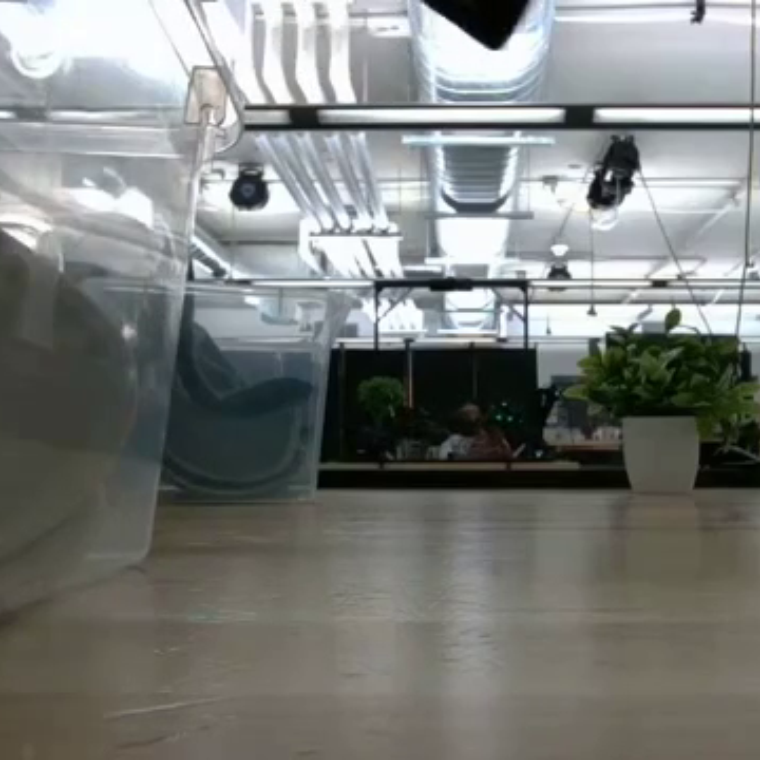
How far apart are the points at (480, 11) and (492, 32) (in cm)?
1.8
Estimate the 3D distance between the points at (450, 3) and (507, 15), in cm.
3.1
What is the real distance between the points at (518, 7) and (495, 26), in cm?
1.4
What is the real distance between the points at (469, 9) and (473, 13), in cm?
0.3
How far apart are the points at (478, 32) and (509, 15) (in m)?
0.021
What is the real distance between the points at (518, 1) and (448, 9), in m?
0.039
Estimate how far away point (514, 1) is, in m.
0.315
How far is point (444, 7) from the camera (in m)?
0.335
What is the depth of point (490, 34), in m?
0.334
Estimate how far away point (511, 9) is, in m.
0.319
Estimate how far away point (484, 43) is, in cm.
33.9
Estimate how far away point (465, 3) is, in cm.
33.6
